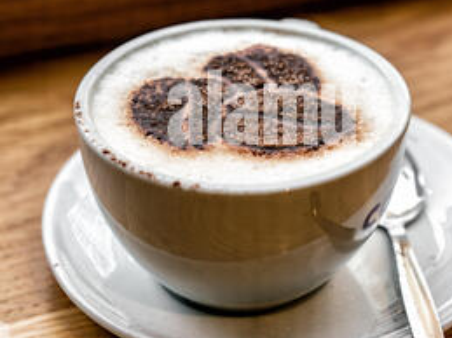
(1) How far from the camera would you say the cup rim is?
Solution: I'd say 15.9 inches.
(2) Next: the point at (405, 222) or the point at (20, 128), which is closer to the camera?
Solution: I'd say the point at (405, 222).
(3) Camera-to-white saucer range?
Solution: Roughly 17.4 inches.
